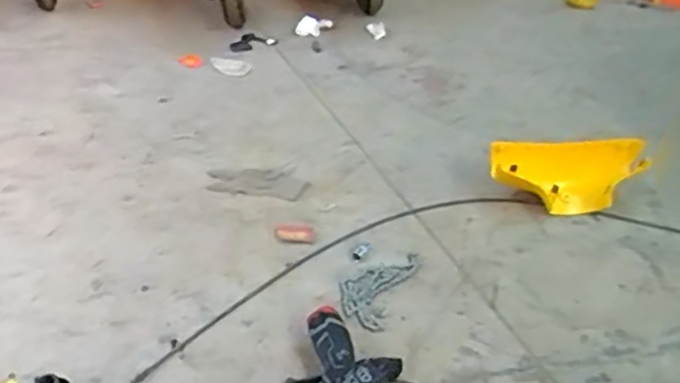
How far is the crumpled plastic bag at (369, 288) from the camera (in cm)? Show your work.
Endpoints: (411, 253), (368, 330)
Real span ≈ 14.8 cm
Apparent span = √((411 - 368)² + (330 - 253)²) = 88 px
Focal length ≈ 690 px
Depth = focal length · real span / apparent span = 690 · 14.8 / 88 = 116.0 cm
